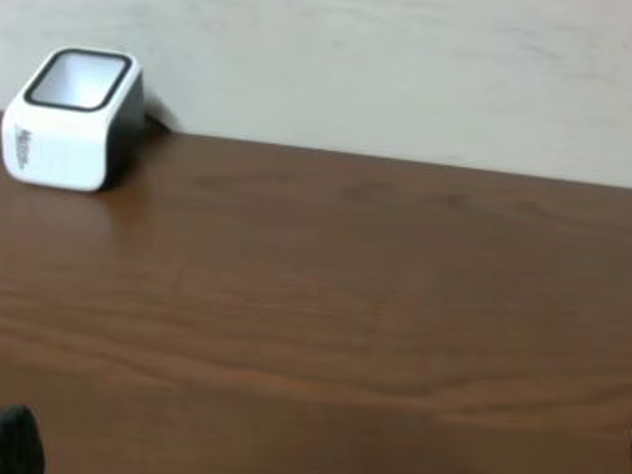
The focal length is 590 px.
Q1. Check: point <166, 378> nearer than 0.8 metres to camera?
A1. Yes

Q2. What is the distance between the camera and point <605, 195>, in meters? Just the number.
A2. 0.59

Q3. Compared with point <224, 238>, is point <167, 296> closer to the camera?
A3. Yes

